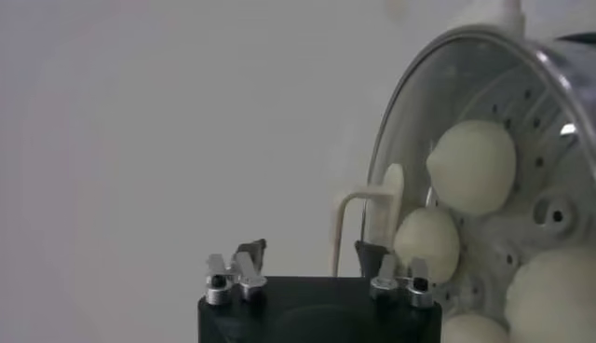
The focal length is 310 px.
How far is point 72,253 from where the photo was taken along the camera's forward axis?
0.520 metres

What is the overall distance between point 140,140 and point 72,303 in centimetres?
30.7

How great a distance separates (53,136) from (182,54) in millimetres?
255

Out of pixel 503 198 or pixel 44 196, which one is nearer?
pixel 503 198

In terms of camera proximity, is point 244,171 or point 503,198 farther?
point 244,171

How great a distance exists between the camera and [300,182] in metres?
0.533

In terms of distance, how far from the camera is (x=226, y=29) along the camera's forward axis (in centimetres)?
51.3

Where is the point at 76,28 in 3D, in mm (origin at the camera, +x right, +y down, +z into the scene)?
(-368, -238, 501)

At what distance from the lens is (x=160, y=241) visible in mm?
525

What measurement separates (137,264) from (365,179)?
0.422 meters

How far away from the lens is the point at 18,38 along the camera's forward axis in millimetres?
496

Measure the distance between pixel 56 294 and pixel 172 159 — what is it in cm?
30.8

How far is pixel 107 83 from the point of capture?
0.506 metres

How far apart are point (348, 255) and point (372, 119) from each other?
0.801 feet

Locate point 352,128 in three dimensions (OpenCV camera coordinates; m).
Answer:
(0.092, -0.077, 0.533)

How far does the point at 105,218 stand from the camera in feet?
1.702

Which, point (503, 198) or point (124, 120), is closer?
point (503, 198)

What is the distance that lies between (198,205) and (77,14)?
37.3cm

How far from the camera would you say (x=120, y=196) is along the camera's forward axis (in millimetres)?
518

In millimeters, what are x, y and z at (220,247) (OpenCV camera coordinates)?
(-137, 129, 530)

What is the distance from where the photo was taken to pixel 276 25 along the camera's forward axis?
517 millimetres
